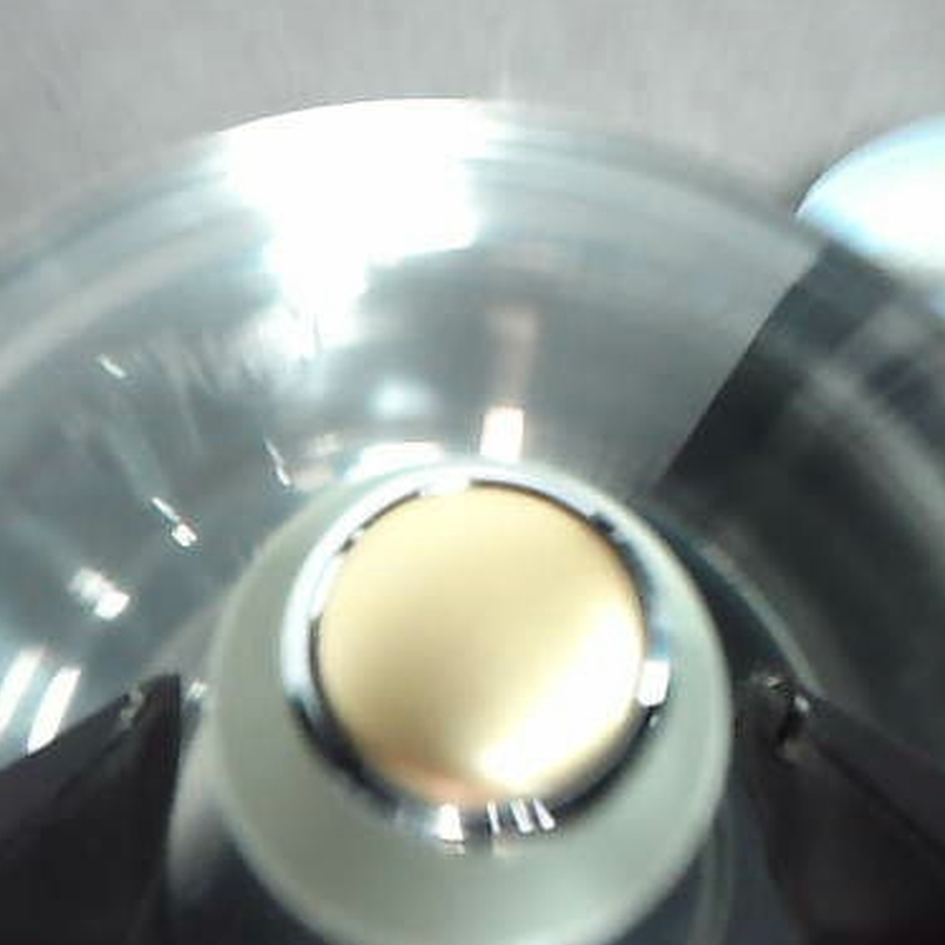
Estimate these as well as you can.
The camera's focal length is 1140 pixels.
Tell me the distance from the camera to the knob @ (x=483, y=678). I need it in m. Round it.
About 0.13 meters

